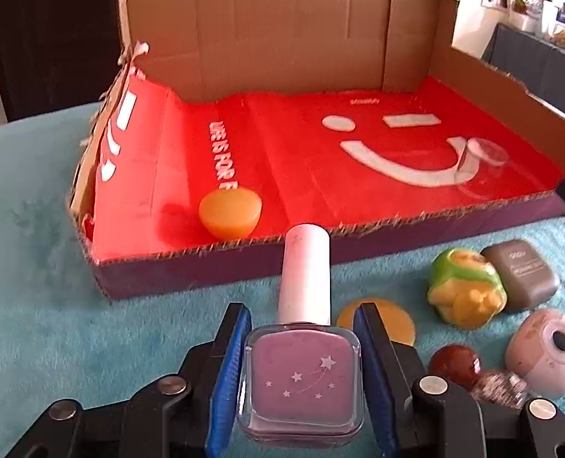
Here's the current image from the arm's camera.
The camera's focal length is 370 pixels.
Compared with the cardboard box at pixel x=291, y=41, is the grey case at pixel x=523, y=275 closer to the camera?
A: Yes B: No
A
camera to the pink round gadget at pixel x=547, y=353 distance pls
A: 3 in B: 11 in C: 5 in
C
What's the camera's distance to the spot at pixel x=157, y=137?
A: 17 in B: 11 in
B
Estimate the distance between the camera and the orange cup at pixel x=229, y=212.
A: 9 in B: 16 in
A
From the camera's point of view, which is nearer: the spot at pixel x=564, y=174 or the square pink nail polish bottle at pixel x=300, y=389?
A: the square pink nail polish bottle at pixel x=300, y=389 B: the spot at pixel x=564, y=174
A
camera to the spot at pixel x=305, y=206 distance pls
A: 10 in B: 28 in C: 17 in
A
